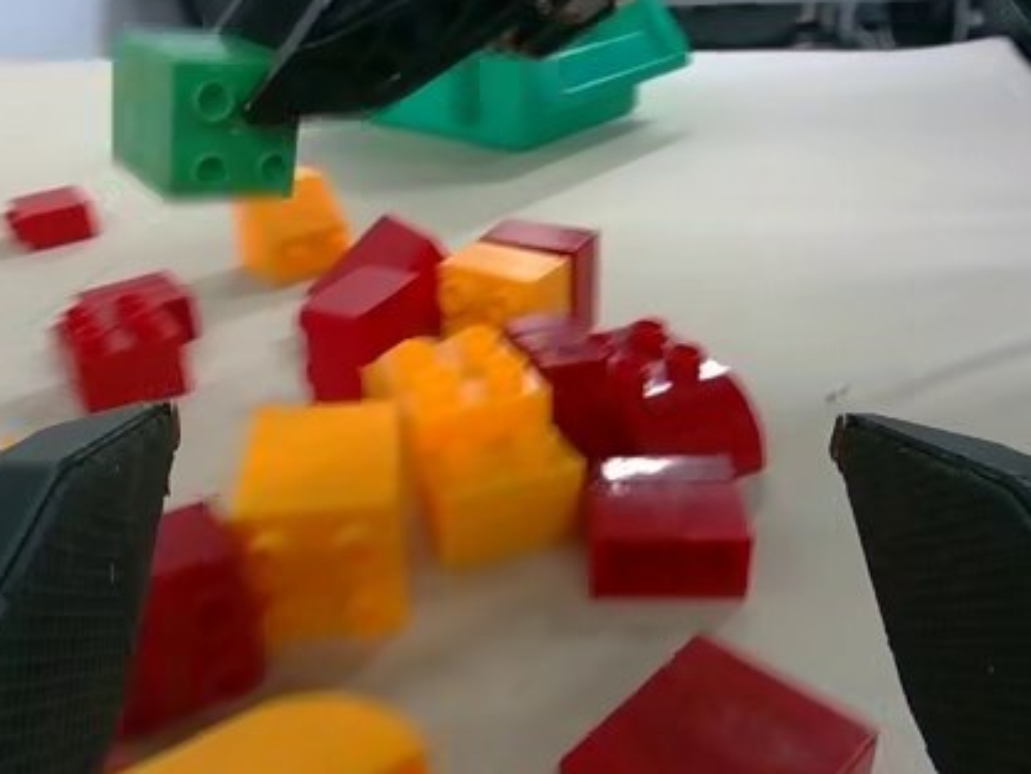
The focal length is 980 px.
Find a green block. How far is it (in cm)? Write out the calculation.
Location: (515, 105)
Opposite edges: (423, 131), (684, 38)
Apparent span = √((684 − 423)² + (131 − 38)²) = 277 px
Real span ≈ 14.6 cm
Distance = focal length × real span / apparent span = 980 × 14.6 / 277 = 51.7 cm
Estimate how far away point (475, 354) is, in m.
0.234
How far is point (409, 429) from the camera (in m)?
0.221
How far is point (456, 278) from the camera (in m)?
0.278
